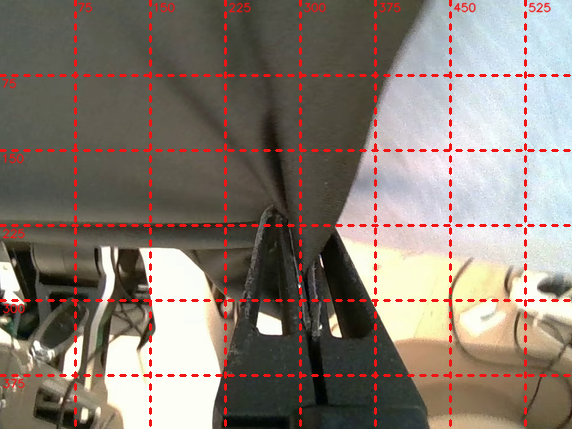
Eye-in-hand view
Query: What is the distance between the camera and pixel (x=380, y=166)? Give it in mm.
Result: 174
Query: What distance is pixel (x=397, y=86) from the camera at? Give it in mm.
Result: 156
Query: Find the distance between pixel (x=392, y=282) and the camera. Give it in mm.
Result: 892
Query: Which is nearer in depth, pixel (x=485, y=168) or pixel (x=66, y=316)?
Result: pixel (x=485, y=168)
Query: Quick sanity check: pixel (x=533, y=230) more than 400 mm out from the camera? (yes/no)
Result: no
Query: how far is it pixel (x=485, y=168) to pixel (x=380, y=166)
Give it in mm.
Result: 44
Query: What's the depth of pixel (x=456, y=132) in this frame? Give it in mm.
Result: 164
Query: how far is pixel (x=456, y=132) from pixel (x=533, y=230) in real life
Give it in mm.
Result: 64
